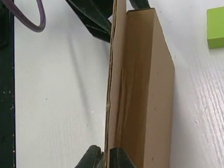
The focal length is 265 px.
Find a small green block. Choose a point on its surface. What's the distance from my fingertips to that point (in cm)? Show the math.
Where the fingertips would meet: at (106, 153), depth ≈ 14.9 cm
Small green block: at (217, 27), depth ≈ 35.5 cm
Forward = object depth - fingertip depth = 35.5 - 14.9 = 20.6 cm
Right of the fingertips ≈ 14.6 cm
Down from the fingertips ≈ -14.4 cm
Distance = √(forward² + right² + down²) = √(20.6² + 14.6² + (-14.4)²) = 29.1 cm
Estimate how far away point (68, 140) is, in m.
0.424
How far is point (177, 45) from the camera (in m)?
0.398
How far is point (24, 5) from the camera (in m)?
0.580
